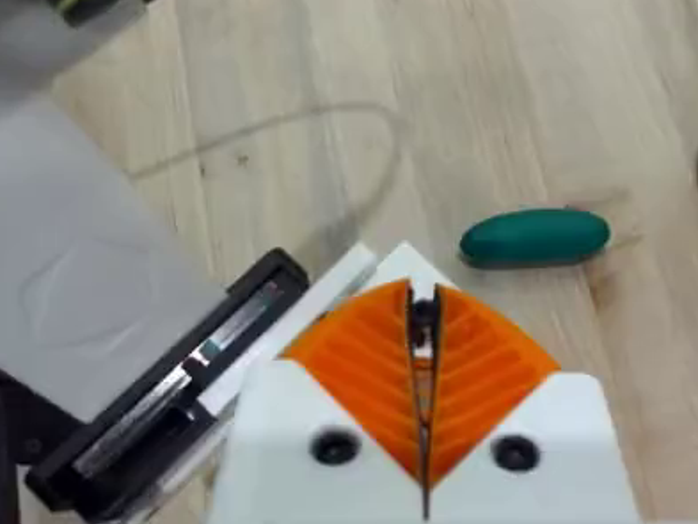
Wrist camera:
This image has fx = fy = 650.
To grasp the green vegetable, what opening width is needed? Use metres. 0.036m.
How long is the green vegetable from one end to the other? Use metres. 0.092m.
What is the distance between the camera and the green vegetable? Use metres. 0.394m.
